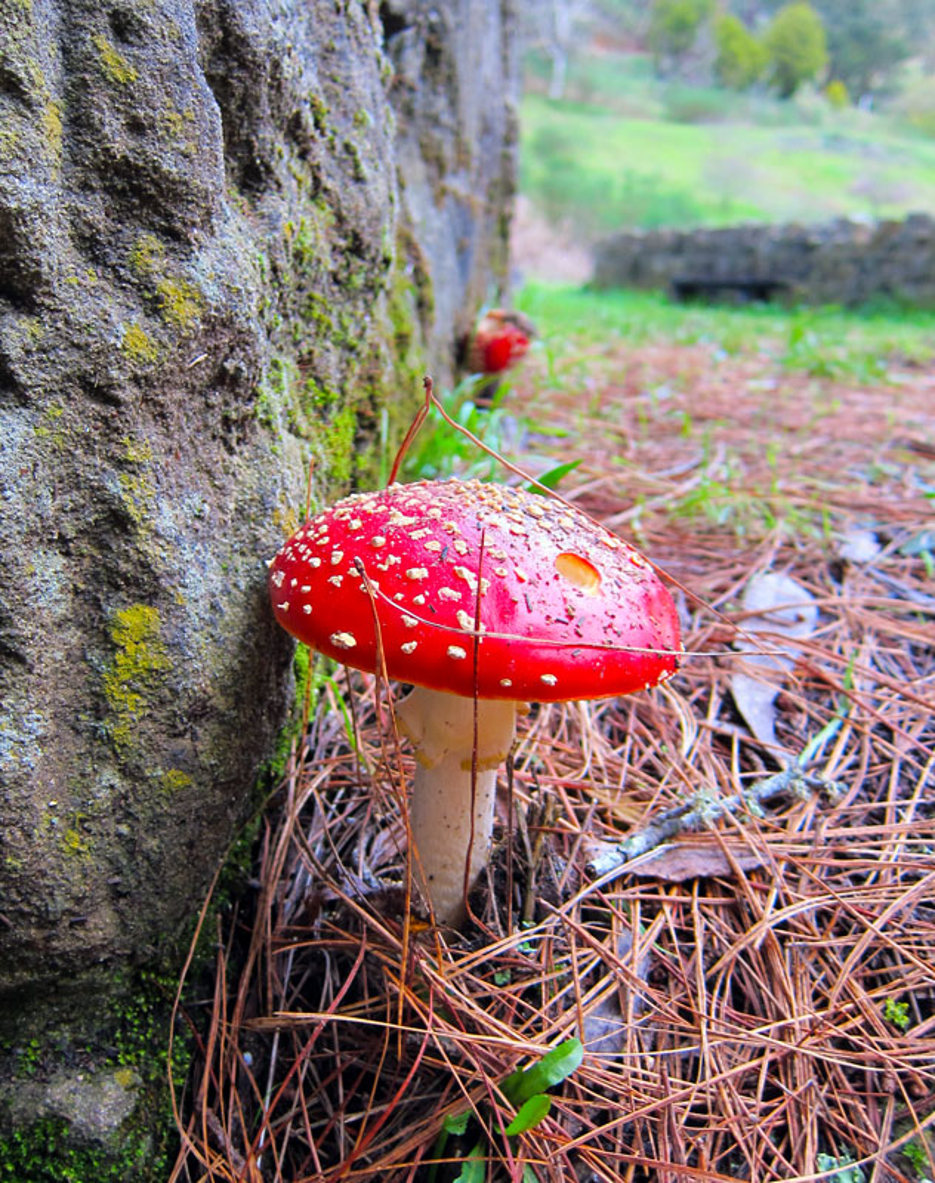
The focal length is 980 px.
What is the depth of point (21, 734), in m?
0.227
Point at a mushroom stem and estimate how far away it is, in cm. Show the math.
Pixel: (453, 790)
Endpoints: (444, 923), (459, 695)
Size in the image = √((459 − 444)² + (923 − 695)²) = 228 px
Physical size ≈ 6.8 cm
Distance = focal length × physical size / size in the image = 980 × 6.8 / 228 = 29.2 cm
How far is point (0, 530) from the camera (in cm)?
21.8
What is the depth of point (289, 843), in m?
0.312
